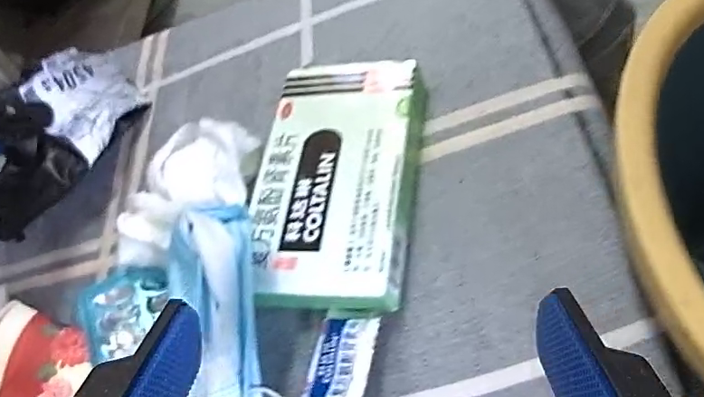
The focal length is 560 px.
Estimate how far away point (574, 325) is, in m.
0.10
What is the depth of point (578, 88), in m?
0.26
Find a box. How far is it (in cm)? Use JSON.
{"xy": [332, 198], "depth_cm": 24.0}
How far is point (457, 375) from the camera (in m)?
0.20
